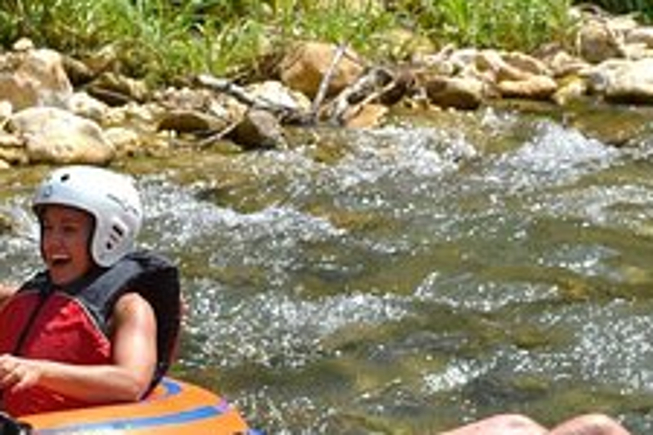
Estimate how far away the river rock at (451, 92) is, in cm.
1342.2
